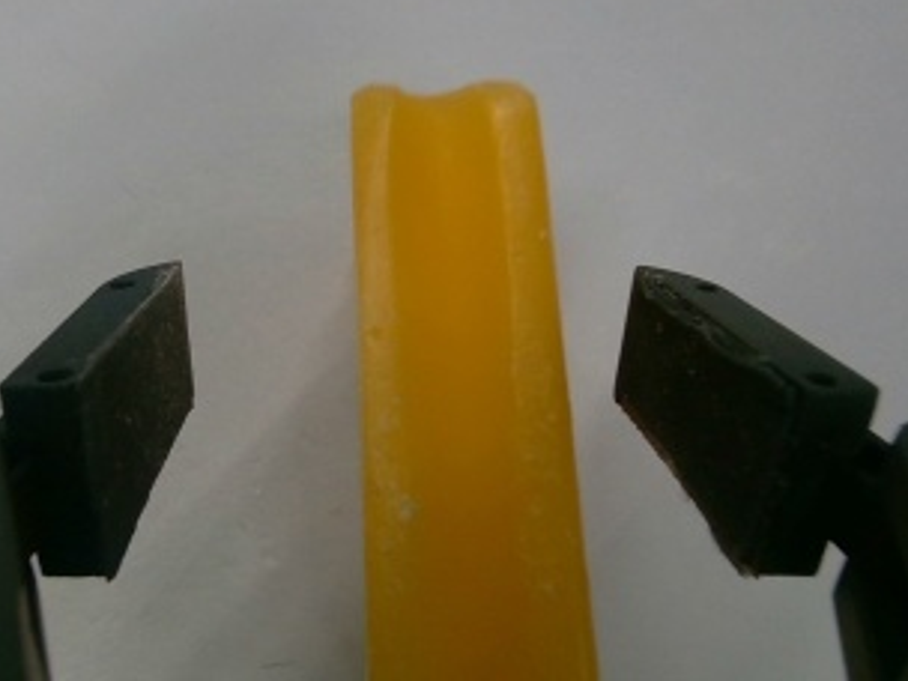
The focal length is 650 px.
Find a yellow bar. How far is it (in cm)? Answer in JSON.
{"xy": [473, 503], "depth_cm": 8.4}
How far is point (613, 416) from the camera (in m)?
0.15
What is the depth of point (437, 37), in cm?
17.8
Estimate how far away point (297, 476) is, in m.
0.15
